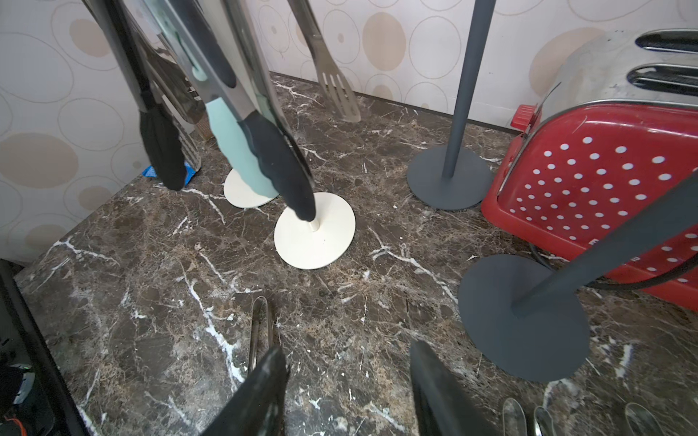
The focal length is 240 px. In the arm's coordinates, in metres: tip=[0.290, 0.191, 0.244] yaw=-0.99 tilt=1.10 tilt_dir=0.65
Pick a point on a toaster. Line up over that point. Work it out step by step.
Toaster: at (604, 149)
Spot straight below the gripper: (379, 391)
Offset right in the image ≈ 0.220 m
Offset up in the image ≈ 0.160 m
Image right, in the arm's axes = (cos(yaw), sin(yaw)) = (cos(-0.99), sin(-0.99)) = (0.549, -0.836)
Image up, in the arm's axes = (-sin(yaw), cos(yaw)) = (0.836, 0.549)
Move = offset right * image right + offset up * image up = 0.220 * (0.549, -0.836) + 0.160 * (0.836, 0.549) = (0.255, -0.096) m
Goal = tip + move = (0.290, 0.191) + (0.255, -0.096) = (0.545, 0.095) m
Distance to move = sqrt(0.255^2 + (-0.096)^2) = 0.272 m
Lined up already (within 0.02 m)? 0.272 >= 0.02, so no
